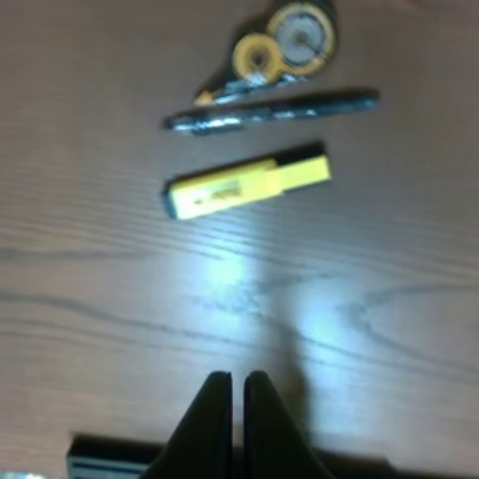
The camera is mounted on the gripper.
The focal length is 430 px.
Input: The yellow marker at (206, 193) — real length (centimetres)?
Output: 11.1 centimetres.
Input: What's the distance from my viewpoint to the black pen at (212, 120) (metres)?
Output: 0.283 metres.
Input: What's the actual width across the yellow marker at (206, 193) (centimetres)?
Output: 2.6 centimetres.
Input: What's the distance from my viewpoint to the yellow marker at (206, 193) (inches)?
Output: 11.7 inches.
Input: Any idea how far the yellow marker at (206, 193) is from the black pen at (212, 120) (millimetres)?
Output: 49 millimetres.
